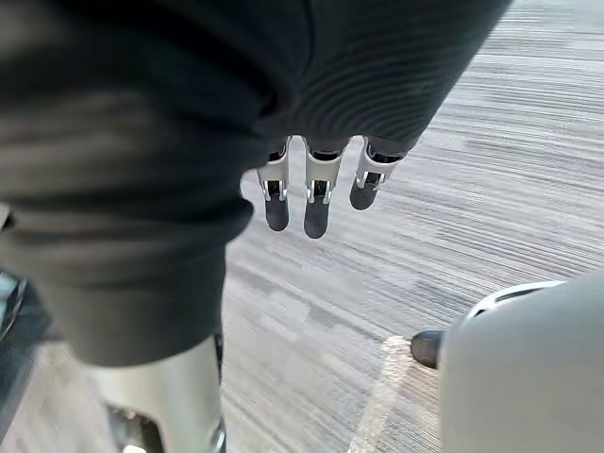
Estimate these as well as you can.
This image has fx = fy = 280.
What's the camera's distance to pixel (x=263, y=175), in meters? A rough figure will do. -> Around 0.13m.
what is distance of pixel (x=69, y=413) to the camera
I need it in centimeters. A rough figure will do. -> Around 88cm.
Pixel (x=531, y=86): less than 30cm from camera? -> No.
